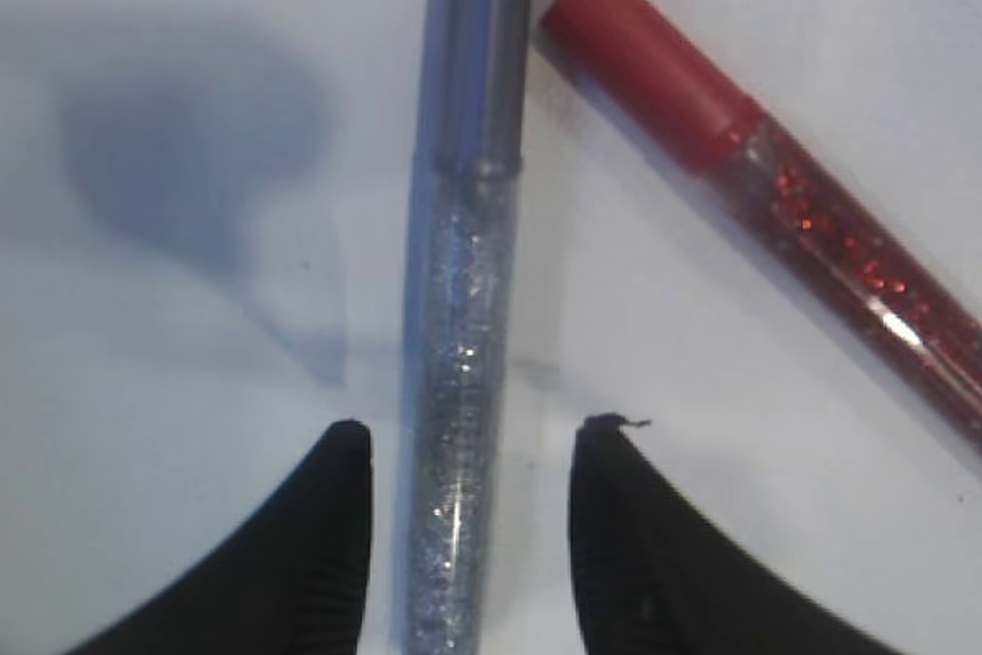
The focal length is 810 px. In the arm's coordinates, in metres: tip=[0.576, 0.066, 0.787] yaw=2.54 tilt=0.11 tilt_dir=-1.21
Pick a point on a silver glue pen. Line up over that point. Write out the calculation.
Silver glue pen: at (464, 339)
Spot straight below the gripper: (477, 433)
Offset right in the image ≈ -0.002 m
Offset up in the image ≈ 0.016 m
Image right, in the arm's axes = (cos(yaw), sin(yaw)) = (cos(2.54), sin(2.54)) = (-0.824, 0.566)
Image up, in the arm's axes = (-sin(yaw), cos(yaw)) = (-0.566, -0.824)
Move = offset right × image right + offset up × image up = -0.002 × (-0.824, 0.566) + 0.016 × (-0.566, -0.824) = (-0.007, -0.014) m
New position = tip + move = (0.576, 0.066) + (-0.007, -0.014) = (0.569, 0.052) m
Distance to move = √((-0.007)² + (-0.014)²) = 0.016 m
Lined up before the move (within 0.02 m)? 0.016 < 0.02, so yes
